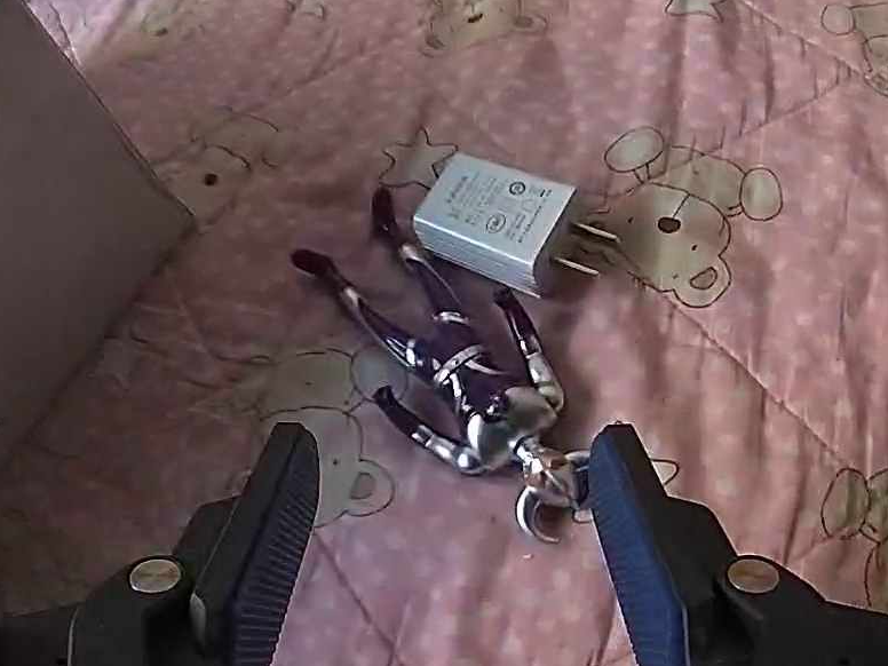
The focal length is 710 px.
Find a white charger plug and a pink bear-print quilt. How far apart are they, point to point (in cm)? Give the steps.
White charger plug: pixel (493, 228), depth ≈ 19.8 cm
Pink bear-print quilt: pixel (854, 285), depth ≈ 17.9 cm
Offset across the image ≈ 10.5 cm
Depth offset = 19.8 − 17.9 = 1.9 cm
Distance = √(offset across the image² + depth offset²) = √(10.5² + 1.9²) = 10.7 cm
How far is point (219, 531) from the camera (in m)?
0.085
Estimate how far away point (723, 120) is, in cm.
22.1
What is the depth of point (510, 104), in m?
0.248
